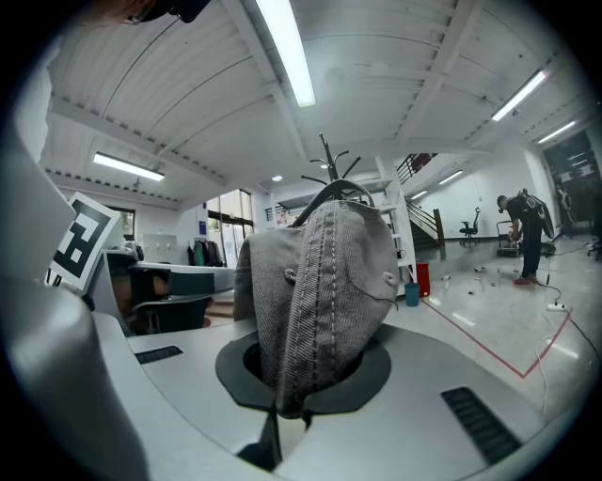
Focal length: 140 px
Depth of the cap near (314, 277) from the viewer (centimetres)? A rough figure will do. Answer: Around 7 centimetres.
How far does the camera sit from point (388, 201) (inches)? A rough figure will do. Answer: Maybe 86 inches.
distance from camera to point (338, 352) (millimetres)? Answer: Depth: 55 millimetres.
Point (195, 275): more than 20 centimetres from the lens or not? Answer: No.
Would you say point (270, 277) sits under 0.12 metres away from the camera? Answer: Yes.
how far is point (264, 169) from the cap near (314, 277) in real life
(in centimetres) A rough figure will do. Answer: ~318 centimetres
